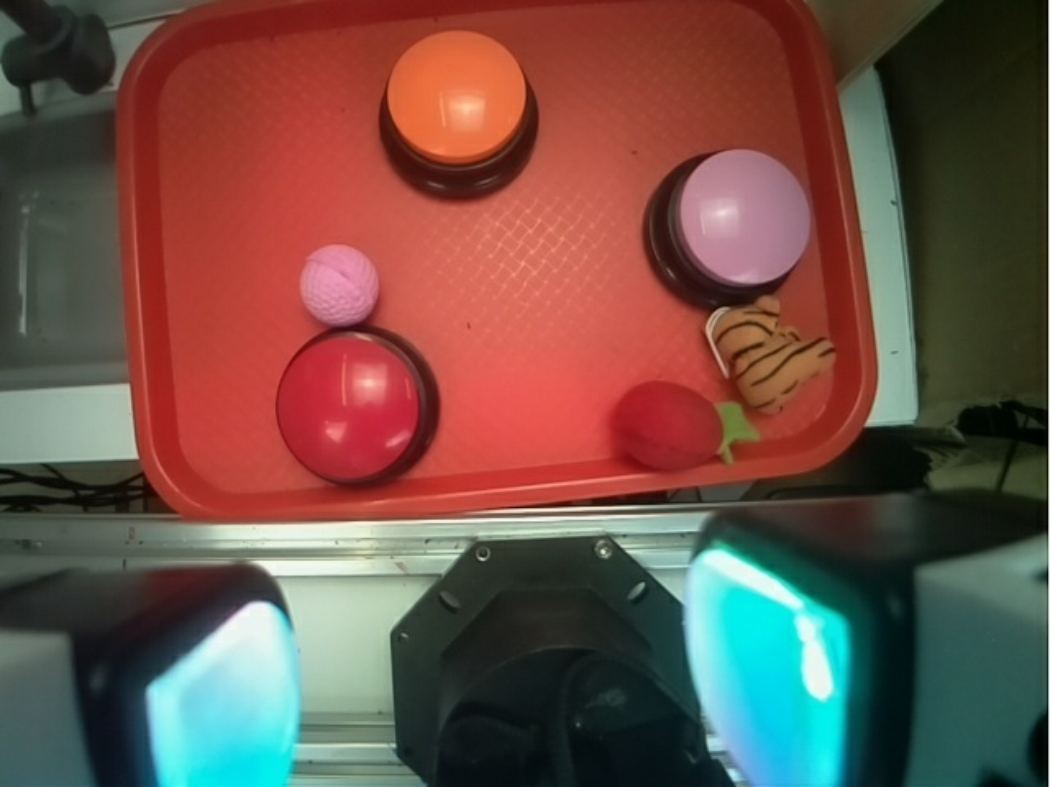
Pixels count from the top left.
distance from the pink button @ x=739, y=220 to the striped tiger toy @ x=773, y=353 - 69 mm
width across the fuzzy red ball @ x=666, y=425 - 57 mm
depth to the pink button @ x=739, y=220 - 269 mm
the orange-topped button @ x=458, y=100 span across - 72 mm
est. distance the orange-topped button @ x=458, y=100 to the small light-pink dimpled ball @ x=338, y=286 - 110 mm
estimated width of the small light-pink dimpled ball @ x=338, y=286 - 38 mm
